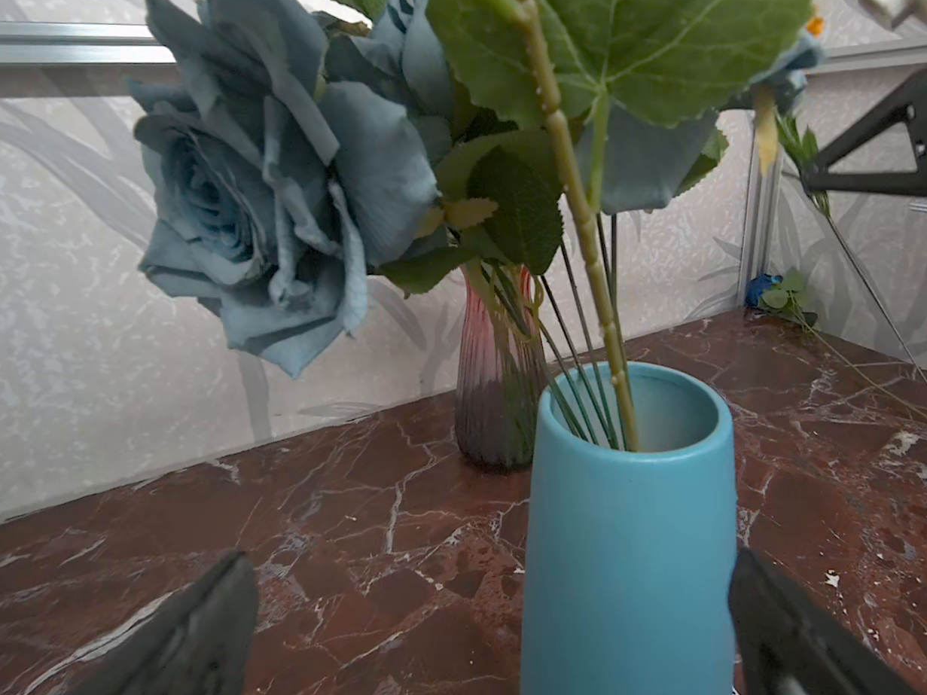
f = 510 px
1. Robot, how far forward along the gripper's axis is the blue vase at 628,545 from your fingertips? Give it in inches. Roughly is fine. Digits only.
2
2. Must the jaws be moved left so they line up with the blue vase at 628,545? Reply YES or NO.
NO
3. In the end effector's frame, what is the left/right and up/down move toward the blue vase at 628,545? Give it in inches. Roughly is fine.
2 to the right, then 2 down
